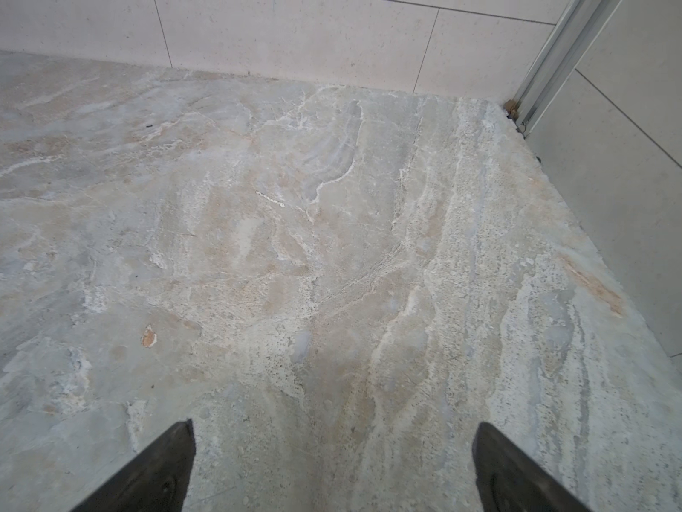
Of the spot at pixel (583, 122) and the spot at pixel (44, 276), the one farther from the camera is the spot at pixel (583, 122).
The camera depth at the spot at pixel (382, 440) is 147 mm.
Between the spot at pixel (130, 374) and the spot at pixel (516, 358), the more distant from the lens is the spot at pixel (516, 358).
The estimated distance from the spot at pixel (130, 374) to the spot at pixel (598, 407) is 273 mm.
